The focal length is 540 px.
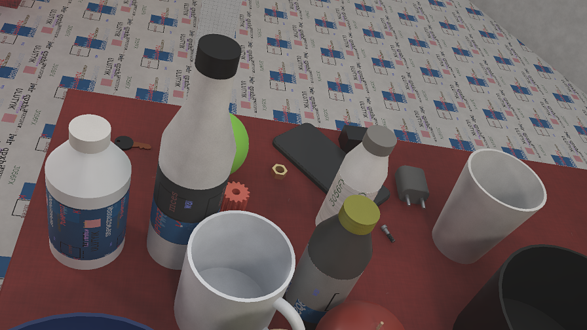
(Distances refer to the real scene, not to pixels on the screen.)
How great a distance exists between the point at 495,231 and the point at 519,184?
0.069 m

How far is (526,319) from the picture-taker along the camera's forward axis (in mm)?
578

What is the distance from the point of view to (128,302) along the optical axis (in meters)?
0.474

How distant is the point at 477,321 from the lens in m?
0.494

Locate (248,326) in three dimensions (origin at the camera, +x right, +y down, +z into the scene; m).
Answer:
(-0.036, 0.130, 0.437)

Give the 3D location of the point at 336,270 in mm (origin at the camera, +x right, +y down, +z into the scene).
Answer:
(34, 84, 435)

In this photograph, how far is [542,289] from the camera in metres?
0.574

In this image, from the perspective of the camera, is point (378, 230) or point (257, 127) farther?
point (257, 127)

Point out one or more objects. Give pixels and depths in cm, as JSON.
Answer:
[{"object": "key", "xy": [130, 143], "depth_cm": 60.1}, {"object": "bottle", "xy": [360, 171], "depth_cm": 51.8}, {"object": "gear", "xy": [235, 197], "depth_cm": 56.1}]

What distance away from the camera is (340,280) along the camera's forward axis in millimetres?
444

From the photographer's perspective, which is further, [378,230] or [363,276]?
[378,230]

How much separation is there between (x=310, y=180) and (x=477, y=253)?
203 millimetres

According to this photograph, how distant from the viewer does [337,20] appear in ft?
8.375

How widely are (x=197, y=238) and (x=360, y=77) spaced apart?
189.5cm

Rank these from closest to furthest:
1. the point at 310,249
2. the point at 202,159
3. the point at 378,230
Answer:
the point at 202,159 < the point at 310,249 < the point at 378,230

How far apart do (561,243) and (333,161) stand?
0.307 m

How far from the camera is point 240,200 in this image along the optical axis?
1.837 feet

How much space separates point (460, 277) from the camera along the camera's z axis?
0.600m
